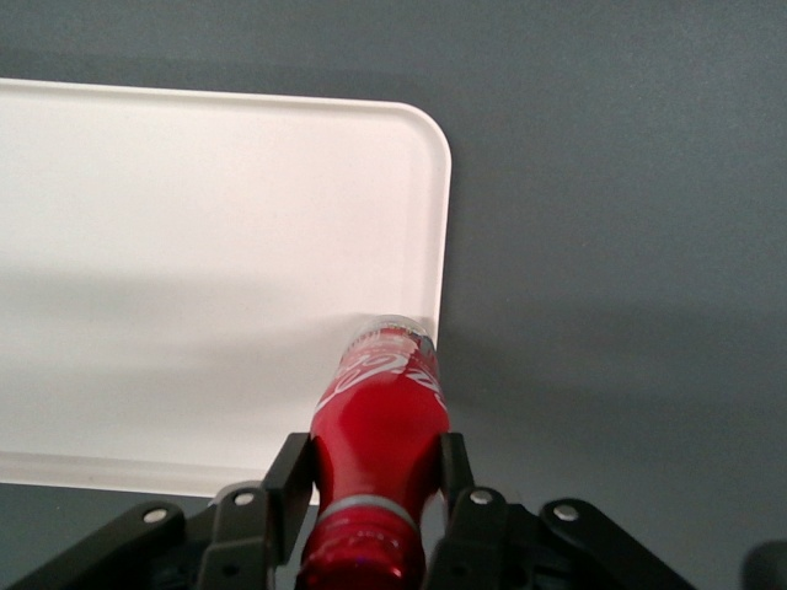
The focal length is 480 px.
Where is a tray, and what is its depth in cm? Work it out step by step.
Location: (201, 242)
Endpoints: (203, 494), (227, 94)
Span in the image = √((227 − 203)² + (494 − 94)²) = 401 px
Actual span ≈ 26.9 cm
Distance from the camera = focal length × actual span / span in the image = 480 × 26.9 / 401 = 32.2 cm
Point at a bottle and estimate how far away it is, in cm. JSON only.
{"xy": [381, 417], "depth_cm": 15.2}
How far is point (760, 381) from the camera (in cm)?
32.1
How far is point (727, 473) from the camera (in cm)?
33.7
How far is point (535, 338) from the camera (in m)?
0.316
